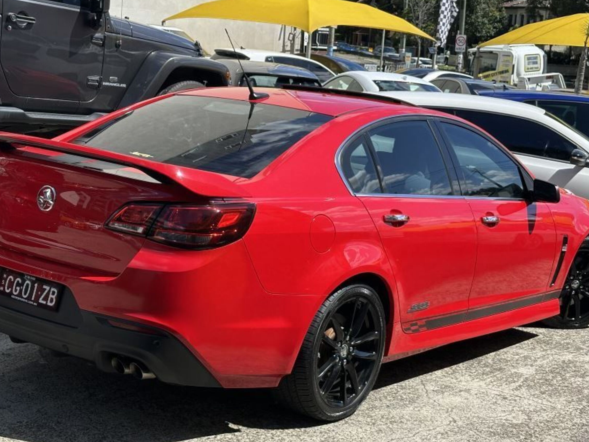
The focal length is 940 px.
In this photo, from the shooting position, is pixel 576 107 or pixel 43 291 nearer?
pixel 43 291

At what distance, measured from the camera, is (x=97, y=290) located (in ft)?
12.9

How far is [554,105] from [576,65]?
55444 mm

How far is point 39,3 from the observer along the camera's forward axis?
25.2ft

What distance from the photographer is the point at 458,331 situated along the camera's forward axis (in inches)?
213

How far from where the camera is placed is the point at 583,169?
9.72 metres

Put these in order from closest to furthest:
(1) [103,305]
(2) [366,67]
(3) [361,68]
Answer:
(1) [103,305] < (3) [361,68] < (2) [366,67]

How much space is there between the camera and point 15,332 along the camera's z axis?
4163 mm

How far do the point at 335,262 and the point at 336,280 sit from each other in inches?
3.3

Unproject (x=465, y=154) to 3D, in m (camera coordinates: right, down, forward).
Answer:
(1.01, -0.39, 5.59)

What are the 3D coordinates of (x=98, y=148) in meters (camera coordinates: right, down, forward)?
(-1.00, -0.37, 4.77)

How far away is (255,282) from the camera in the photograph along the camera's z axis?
403 centimetres

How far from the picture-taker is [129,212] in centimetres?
393

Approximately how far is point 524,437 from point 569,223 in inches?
85.4

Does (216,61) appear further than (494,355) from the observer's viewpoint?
Yes

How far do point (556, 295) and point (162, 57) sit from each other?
4292 mm

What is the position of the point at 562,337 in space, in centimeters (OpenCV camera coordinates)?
(191, 83, 673)

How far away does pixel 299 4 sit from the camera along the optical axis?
52.2 feet

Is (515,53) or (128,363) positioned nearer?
(128,363)

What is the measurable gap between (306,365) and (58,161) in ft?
4.71

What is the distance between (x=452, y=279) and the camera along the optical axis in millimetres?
5182

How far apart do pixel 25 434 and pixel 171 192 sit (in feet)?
4.20

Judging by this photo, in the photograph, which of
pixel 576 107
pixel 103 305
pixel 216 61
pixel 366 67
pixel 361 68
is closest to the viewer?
pixel 103 305
